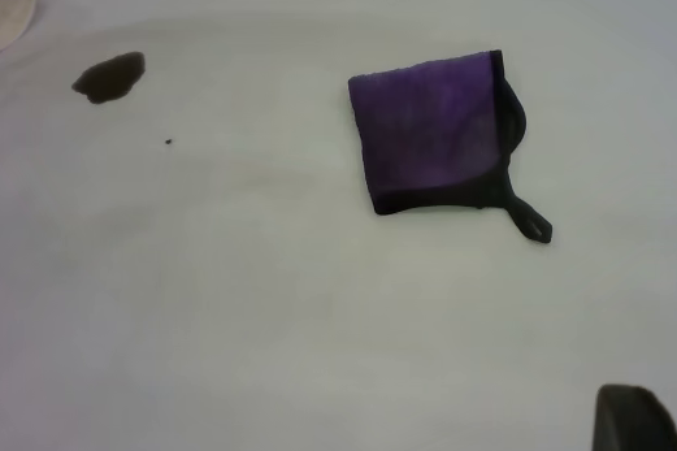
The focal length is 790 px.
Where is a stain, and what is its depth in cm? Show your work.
Pixel: (107, 81)
Opposite edges: (79, 92), (144, 67)
Apparent size = √((144 − 79)² + (92 − 67)²) = 70 px
Actual size ≈ 5.1 cm
Distance from the camera = focal length × actual size / apparent size = 790 × 5.1 / 70 = 57.6 cm
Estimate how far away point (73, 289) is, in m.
0.514
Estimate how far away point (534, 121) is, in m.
0.585
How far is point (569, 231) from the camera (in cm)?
54.1
